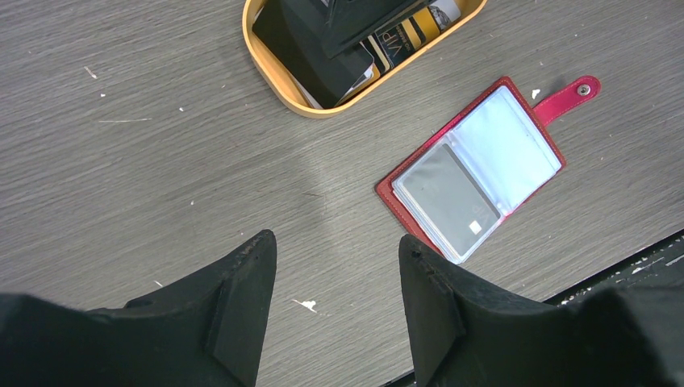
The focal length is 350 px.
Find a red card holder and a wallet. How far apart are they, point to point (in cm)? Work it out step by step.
Red card holder: pixel (577, 93), depth ≈ 30.2 cm
Wallet: pixel (488, 160), depth ≈ 30.7 cm
Difference across the image ≈ 9.7 cm
Depth difference = 30.7 − 30.2 = 0.5 cm
Total distance = √(difference across the image² + depth difference²) = √(9.7² + 0.5²) = 9.7 cm
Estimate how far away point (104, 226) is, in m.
0.265
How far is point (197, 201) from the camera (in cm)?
27.6
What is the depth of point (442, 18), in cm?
28.4
